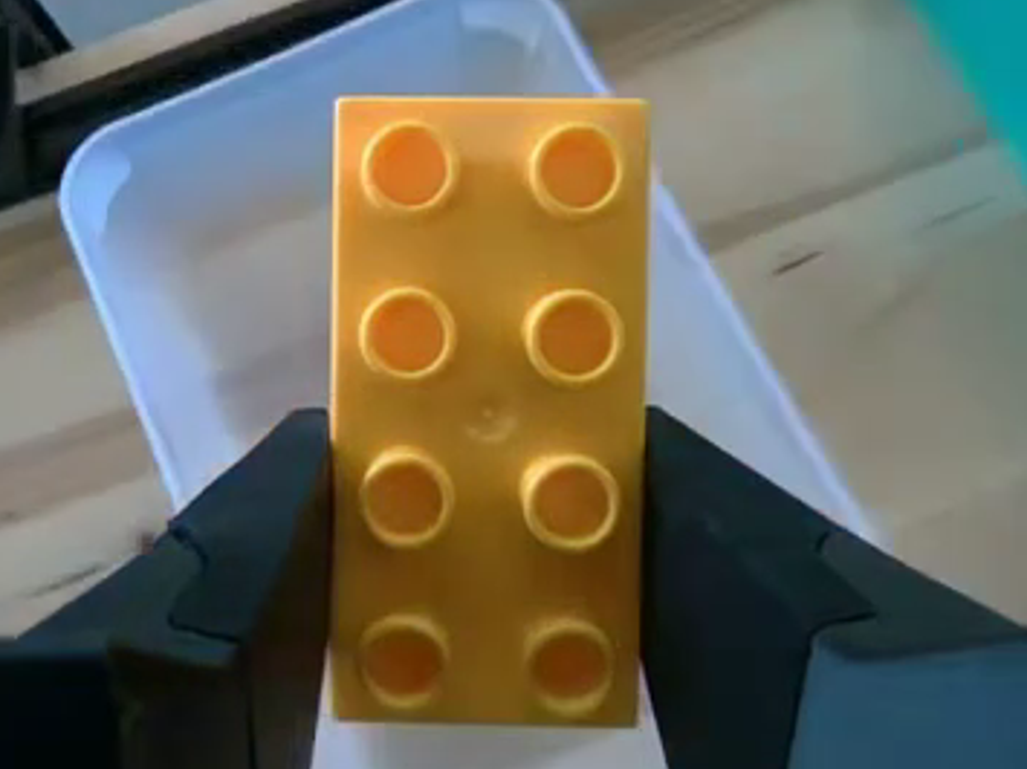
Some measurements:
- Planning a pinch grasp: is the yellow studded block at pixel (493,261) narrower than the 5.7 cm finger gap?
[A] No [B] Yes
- [B]
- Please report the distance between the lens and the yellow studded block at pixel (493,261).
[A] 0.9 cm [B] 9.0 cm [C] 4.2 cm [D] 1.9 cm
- [B]
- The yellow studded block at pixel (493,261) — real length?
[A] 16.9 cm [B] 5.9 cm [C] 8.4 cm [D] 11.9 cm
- [B]
